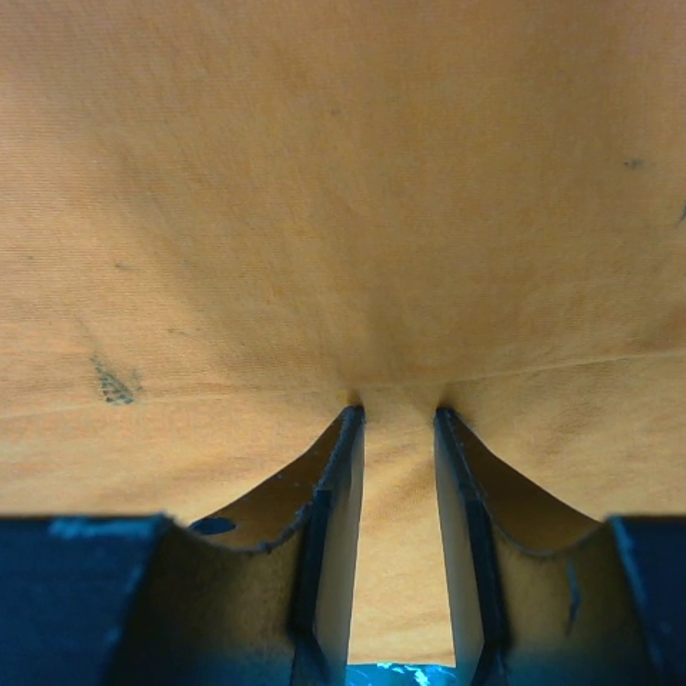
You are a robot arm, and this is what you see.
the cloth at (559, 217) side relative to gripper (left/right) - Right
